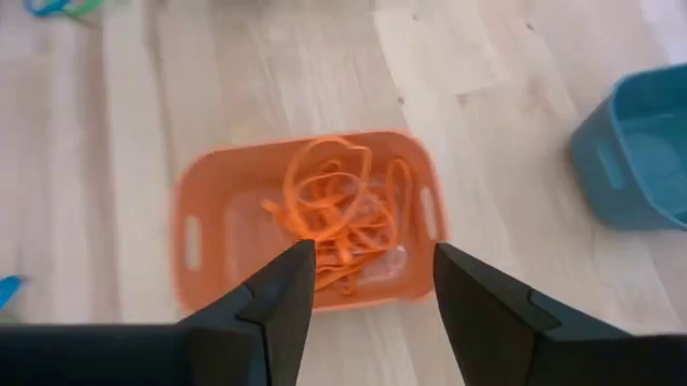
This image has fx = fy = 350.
By how much, and which way, is the orange basket at <230, 237> off to the side of the gripper in inches? Leave out the unit. Positive means right.
-3.7
By how much, and which way, is the dark teal basket at <649, 124> off to the side of the gripper in inches? Leave out the unit. Count right as positive.
+9.0
how much further does the gripper need to advance to be level with the orange basket at <230, 237>
In inches, please. Leave out the unit.
5.0
how far forward must the claw go to be level with the dark teal basket at <649, 124>
In inches, please. Leave out the unit.
7.0
